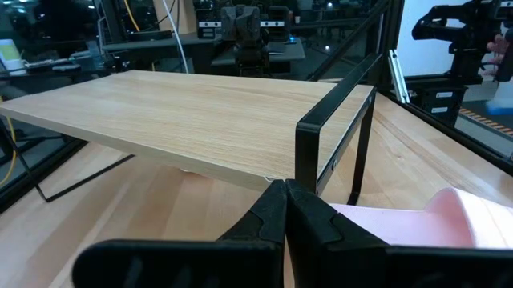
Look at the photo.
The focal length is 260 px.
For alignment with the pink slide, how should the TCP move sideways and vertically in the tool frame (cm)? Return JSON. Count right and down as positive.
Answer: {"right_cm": 16.2, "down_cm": 7.8}
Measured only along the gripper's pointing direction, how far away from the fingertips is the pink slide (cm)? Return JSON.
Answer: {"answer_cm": 8.7}
